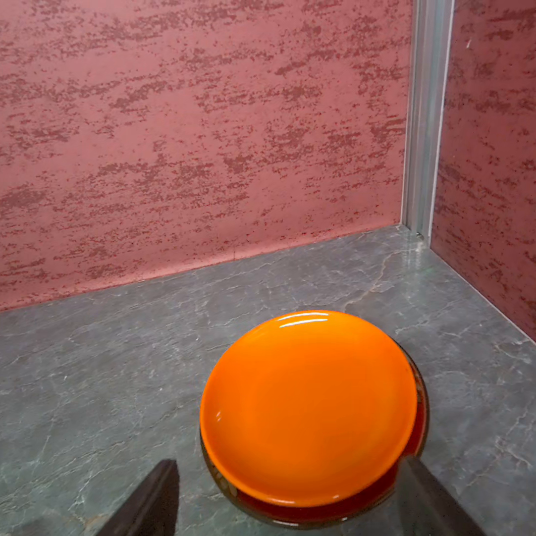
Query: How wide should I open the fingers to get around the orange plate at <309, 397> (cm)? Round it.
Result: 15cm.
